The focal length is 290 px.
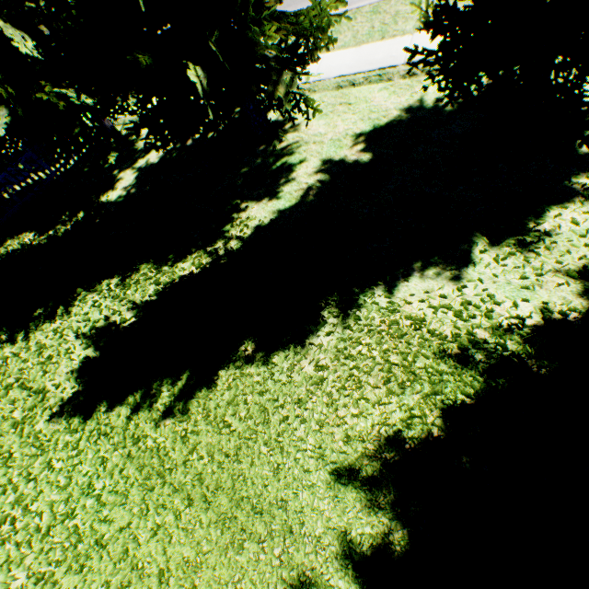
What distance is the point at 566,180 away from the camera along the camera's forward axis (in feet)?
13.7

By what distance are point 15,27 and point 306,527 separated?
10735mm

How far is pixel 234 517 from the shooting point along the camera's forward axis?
3066 millimetres

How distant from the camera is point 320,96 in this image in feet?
23.9

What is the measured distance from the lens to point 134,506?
3414mm

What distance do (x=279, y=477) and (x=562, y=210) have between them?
4.95 meters

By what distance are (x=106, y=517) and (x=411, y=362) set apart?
4.00 metres

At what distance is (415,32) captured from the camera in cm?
686

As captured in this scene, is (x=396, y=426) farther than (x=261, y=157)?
No

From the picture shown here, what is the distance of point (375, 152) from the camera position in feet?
19.0

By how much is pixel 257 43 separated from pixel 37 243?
8241 millimetres

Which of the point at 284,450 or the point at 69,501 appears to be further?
the point at 69,501

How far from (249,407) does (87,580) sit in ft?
7.73

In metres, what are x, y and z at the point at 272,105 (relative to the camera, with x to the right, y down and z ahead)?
(-0.43, -3.74, 5.83)

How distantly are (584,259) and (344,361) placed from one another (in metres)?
3.14

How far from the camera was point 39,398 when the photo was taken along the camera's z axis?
4.88m

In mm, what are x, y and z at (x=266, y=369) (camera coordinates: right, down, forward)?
(-376, 1005, 3947)

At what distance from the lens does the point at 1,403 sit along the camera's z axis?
16.4ft

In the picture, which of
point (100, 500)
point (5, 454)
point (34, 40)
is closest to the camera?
point (100, 500)

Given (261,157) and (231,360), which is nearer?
(231,360)

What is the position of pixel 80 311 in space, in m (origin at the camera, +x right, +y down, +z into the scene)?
(-4.21, 0.33, 5.79)

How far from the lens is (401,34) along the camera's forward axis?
7.02 metres

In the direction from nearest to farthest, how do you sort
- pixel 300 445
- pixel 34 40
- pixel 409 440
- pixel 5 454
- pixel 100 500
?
pixel 409 440, pixel 300 445, pixel 100 500, pixel 5 454, pixel 34 40
